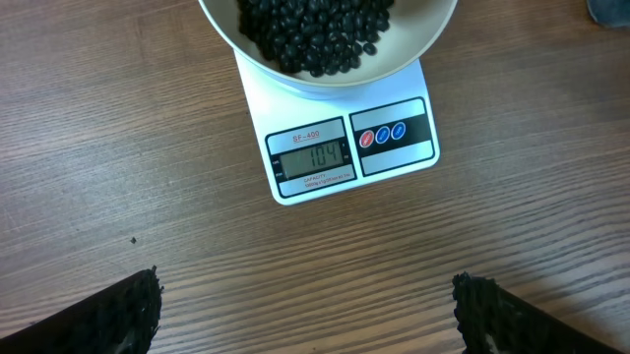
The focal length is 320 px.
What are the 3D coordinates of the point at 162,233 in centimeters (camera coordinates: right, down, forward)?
(-13.4, 4.9, 27.7)

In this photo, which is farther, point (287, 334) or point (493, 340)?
point (287, 334)

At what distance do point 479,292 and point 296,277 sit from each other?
216 mm

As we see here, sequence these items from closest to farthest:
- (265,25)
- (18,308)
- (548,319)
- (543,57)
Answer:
(548,319)
(265,25)
(18,308)
(543,57)

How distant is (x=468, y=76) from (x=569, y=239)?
18.8cm

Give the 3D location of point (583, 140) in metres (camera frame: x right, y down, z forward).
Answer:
(0.264, -0.037, 0.312)

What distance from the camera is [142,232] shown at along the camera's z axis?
27.6cm

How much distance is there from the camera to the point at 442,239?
0.980 feet

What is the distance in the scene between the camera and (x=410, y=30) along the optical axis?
0.23 meters

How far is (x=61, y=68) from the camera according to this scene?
27.2cm

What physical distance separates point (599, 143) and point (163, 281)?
0.43 metres

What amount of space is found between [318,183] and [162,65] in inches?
6.75

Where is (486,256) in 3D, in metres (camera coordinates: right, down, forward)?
(0.162, 0.075, 0.302)

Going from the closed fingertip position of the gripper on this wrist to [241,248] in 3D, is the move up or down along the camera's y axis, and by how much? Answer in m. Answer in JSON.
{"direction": "down", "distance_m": 0.029}

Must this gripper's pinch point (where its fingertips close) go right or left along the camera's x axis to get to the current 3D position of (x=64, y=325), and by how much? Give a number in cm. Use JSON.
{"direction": "left", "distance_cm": 4.8}

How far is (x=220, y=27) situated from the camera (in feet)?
0.62

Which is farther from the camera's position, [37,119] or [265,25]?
[37,119]

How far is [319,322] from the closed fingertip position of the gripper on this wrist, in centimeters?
21.6

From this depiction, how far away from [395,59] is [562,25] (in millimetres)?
220

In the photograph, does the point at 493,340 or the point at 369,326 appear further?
the point at 369,326

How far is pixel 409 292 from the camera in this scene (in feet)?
0.97

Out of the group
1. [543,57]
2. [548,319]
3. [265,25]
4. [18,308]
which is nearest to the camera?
[548,319]

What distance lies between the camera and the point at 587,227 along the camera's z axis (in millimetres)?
311

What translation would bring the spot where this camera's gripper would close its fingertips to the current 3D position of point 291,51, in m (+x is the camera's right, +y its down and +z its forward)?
(-0.017, -0.125, 0.135)

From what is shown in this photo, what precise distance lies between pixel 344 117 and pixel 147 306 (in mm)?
213

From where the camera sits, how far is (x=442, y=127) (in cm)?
30.0

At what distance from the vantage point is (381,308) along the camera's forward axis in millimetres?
293
